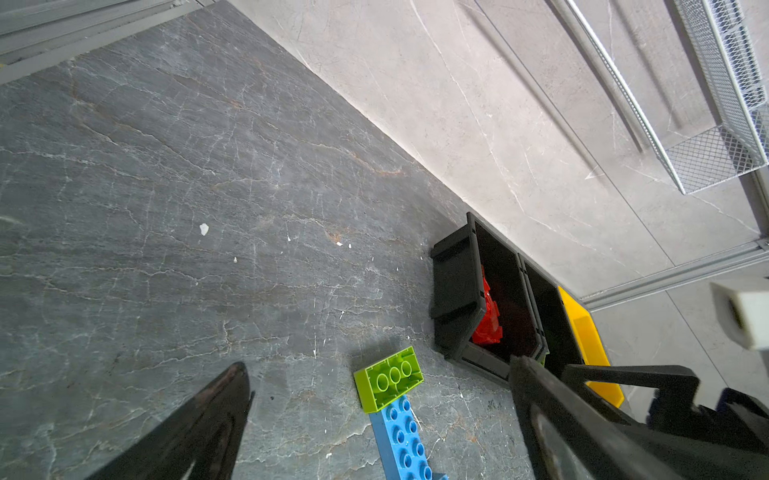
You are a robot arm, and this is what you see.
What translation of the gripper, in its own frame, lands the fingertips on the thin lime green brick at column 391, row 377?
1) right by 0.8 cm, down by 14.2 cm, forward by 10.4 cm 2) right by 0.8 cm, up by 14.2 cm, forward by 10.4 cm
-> 1
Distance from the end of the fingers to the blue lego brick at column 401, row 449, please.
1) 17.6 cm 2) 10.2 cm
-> 1
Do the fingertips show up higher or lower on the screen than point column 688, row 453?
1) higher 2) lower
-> 1
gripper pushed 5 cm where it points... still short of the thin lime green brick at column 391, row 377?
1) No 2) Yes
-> 2
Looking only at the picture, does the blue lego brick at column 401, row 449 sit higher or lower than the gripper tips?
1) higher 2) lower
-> 2
